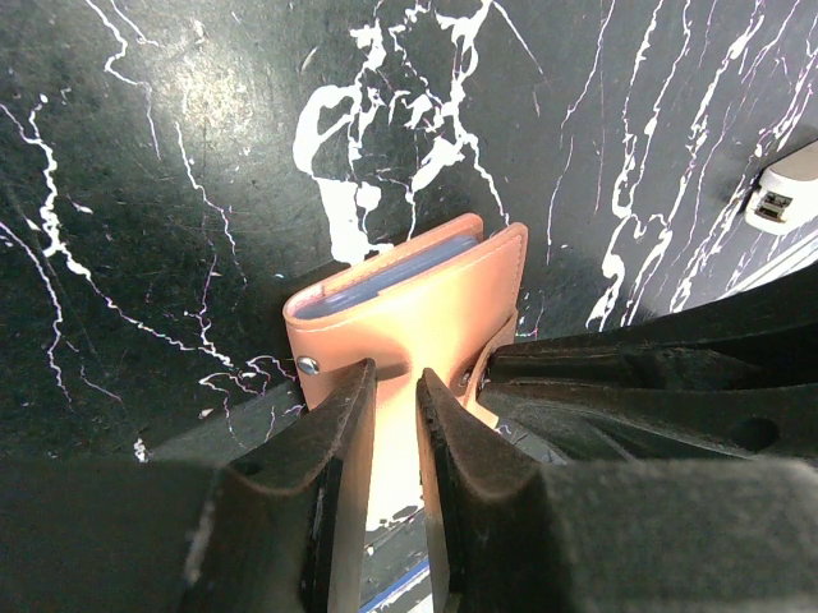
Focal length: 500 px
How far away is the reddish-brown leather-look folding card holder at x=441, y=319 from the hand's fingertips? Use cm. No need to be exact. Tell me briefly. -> Estimated at 2 centimeters.
